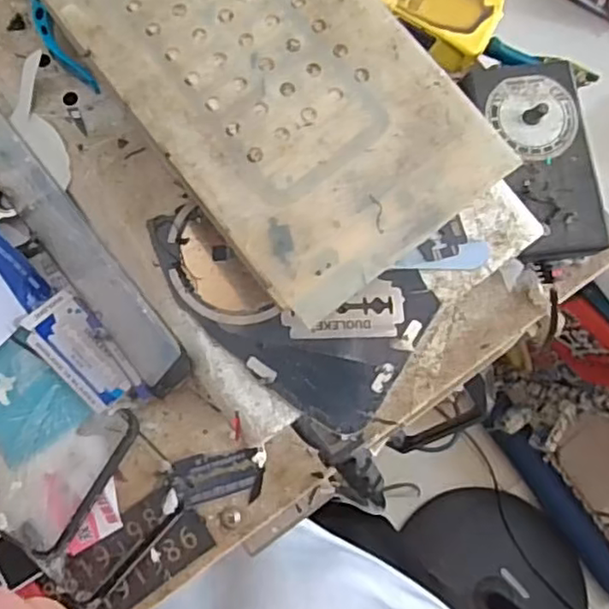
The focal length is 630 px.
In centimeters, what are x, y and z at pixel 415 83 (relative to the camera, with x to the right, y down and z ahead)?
(3.2, -6.6, 18.8)

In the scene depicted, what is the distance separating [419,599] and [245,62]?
16.36 inches

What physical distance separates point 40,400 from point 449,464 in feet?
3.800

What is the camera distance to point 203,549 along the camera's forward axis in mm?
300

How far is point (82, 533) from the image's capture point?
28.6 cm

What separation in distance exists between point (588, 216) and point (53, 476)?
0.263m

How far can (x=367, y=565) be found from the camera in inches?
18.43

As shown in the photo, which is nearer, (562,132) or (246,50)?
(246,50)

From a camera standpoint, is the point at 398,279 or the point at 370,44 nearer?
the point at 370,44

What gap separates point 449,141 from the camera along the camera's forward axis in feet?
0.619

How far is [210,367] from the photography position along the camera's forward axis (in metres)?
0.229

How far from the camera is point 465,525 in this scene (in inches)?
52.40

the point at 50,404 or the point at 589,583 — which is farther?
the point at 589,583

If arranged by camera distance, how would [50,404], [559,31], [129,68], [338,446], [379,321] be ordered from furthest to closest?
[559,31] → [50,404] → [338,446] → [379,321] → [129,68]

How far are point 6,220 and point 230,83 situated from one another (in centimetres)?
16.0

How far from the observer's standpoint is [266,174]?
0.597 feet

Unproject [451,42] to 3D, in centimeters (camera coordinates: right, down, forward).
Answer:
(6.9, -12.5, 30.1)

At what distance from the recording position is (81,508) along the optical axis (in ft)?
0.930

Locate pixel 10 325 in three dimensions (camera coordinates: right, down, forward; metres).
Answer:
(-0.133, 0.010, 0.274)

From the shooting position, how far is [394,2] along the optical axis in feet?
0.980

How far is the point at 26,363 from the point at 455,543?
3.987 ft

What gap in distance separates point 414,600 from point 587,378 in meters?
0.815

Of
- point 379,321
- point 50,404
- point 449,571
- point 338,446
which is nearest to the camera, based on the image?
point 379,321
